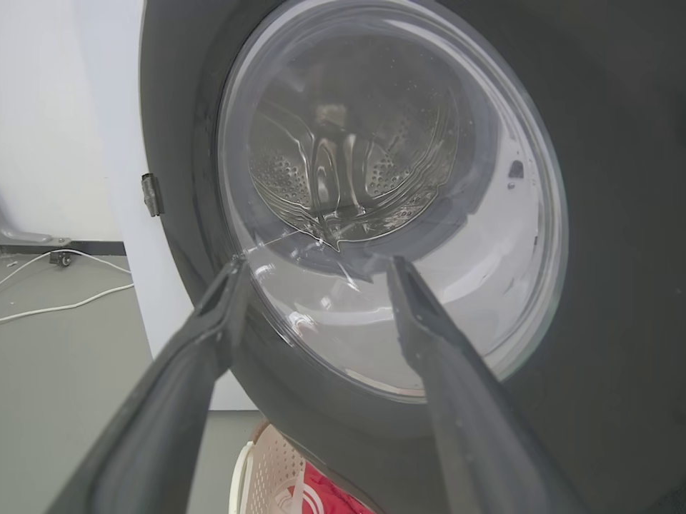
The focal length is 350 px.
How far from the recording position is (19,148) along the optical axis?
910mm

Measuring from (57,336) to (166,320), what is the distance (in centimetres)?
51.4

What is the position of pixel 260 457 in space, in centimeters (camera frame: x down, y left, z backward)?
(27.4, 11.3, -47.8)

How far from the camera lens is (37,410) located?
63.5 centimetres

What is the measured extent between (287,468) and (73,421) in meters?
0.427

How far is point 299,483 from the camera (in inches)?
20.21

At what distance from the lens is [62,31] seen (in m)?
0.780

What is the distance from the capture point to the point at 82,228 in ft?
3.448

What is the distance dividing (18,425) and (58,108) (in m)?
0.775

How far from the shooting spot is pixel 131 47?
13.13 inches

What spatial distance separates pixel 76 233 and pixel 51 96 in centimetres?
41.1

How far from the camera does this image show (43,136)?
90.1 cm

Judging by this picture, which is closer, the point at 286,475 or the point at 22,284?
the point at 286,475

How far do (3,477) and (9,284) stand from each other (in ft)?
2.144

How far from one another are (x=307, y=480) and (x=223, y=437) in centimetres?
20.7

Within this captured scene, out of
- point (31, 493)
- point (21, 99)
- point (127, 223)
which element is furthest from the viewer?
point (21, 99)

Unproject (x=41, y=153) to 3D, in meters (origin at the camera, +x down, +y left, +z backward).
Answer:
(-0.292, 0.851, -0.924)

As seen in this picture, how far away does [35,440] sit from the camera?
1.919 ft

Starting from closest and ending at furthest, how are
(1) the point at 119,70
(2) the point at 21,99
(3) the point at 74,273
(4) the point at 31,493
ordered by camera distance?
(1) the point at 119,70 < (4) the point at 31,493 < (2) the point at 21,99 < (3) the point at 74,273

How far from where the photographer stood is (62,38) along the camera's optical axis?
79.1cm

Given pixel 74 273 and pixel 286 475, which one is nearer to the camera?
pixel 286 475

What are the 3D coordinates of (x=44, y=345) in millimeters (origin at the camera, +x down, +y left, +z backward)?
(207, 695, -775)

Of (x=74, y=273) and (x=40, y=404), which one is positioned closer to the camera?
(x=40, y=404)
